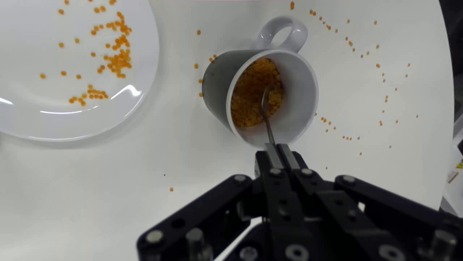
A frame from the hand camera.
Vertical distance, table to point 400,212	22.7 cm
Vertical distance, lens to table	28.3 cm
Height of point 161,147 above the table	0.0 cm
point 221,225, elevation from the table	20.2 cm
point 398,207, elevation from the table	22.5 cm
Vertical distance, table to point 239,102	4.1 cm
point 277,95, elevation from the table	4.9 cm
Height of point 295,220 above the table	22.4 cm
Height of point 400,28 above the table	0.0 cm
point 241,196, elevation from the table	19.4 cm
